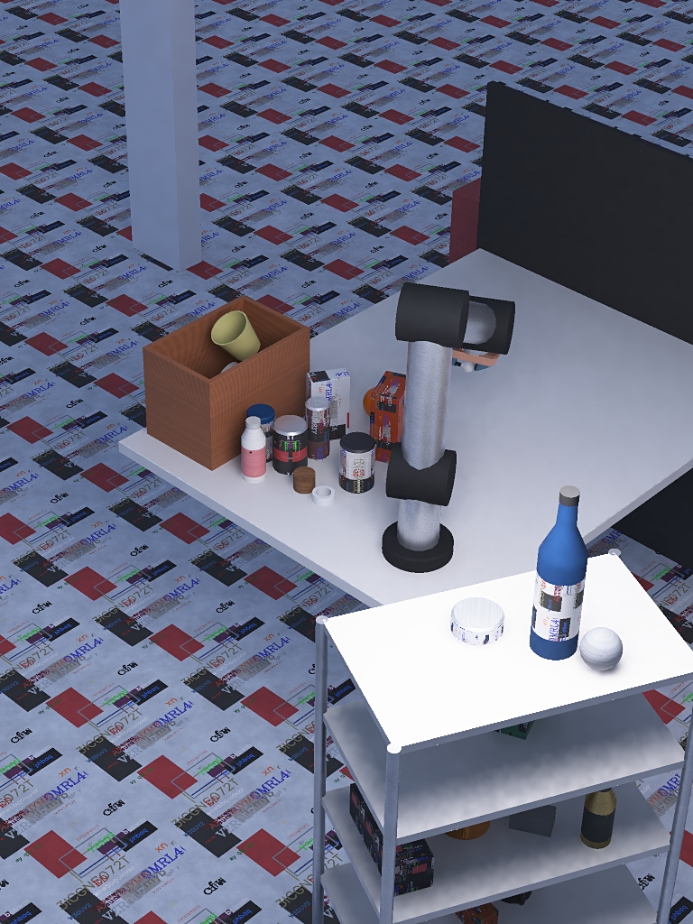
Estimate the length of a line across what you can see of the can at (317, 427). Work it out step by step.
Real span: about 13.9 cm
Edges: (317, 396), (317, 459)
Apparent span = 459 - 396 = 63 px
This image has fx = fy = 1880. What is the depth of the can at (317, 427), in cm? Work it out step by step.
Distance = focal length * real span / apparent span = 1880 * 13.9 / 63 = 414.8 cm
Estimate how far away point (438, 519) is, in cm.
367.5
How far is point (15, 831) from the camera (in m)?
3.958
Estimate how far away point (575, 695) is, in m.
2.873
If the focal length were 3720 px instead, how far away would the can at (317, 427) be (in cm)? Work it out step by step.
Distance = focal length * real span / apparent span = 3720 * 13.9 / 63 = 820.8 cm
